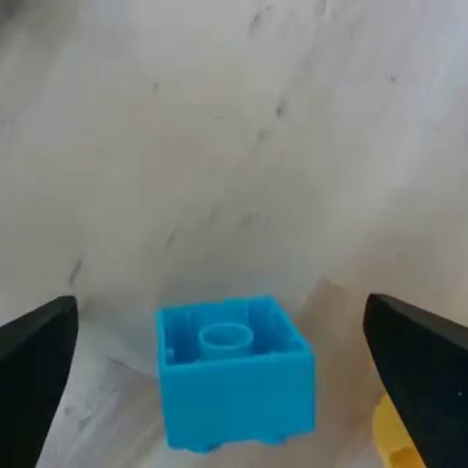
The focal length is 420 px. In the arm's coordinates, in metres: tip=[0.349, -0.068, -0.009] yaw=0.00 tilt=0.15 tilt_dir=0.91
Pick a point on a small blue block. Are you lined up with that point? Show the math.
Small blue block: pixel (235, 371)
Spot straight below the gripper: (224, 311)
Error right in the picture: about -0.003 m
Error up in the picture: about -0.002 m
Picture right, in the arm's axes = (cos(yaw), sin(yaw)) = (cos(0.00), sin(0.00)) = (1.000, 0.000)
Picture up, in the arm's axes = (-sin(yaw), cos(yaw)) = (0.000, 1.000)
Move = error right * picture right + error up * picture up = -0.003 * (1.000, 0.000) + (-0.002) * (0.000, 1.000) = (-0.003, -0.002) m
Target = tip + move = (0.349, -0.068) + (-0.003, -0.002) = (0.346, -0.070) m
Distance to move = sqrt((-0.003)^2 + (-0.002)^2) = 0.004 m
Lined up (within 0.02 m)? 0.004 < 0.02, so yes
